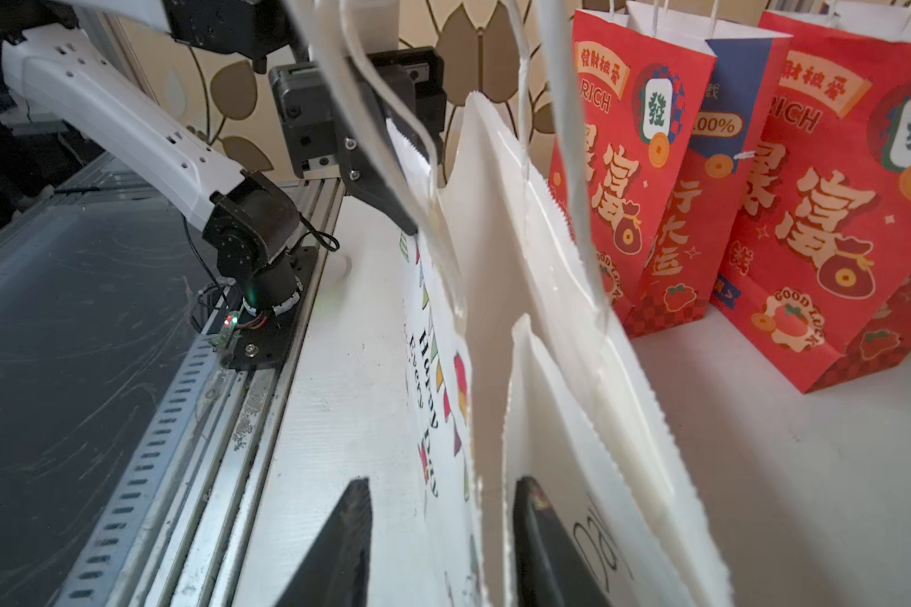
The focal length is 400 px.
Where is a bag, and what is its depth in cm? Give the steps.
Pixel: (866, 222)
Edge pixels: (836, 383), (895, 41)
Size in pixels = √((895 − 836)² + (383 − 41)²) = 347 px
Real size ≈ 26.0 cm
Depth = focal length × real size ÷ size in pixels = 400 × 26.0 ÷ 347 = 30.0 cm
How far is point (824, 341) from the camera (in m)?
0.347
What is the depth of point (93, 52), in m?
0.374
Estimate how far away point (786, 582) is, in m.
0.265
